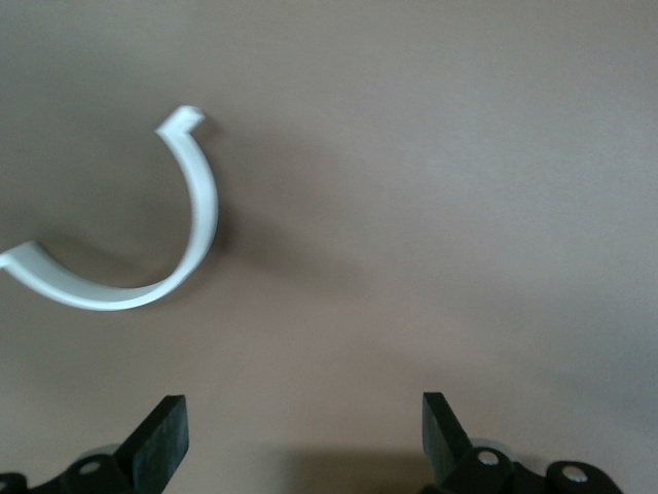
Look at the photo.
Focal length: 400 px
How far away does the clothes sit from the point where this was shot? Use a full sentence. I can't find the clothes in this picture.
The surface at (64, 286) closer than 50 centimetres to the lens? Yes
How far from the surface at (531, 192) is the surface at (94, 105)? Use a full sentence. The real-world distance between the surface at (94, 105) and the surface at (531, 192) is approximately 33.0 centimetres.
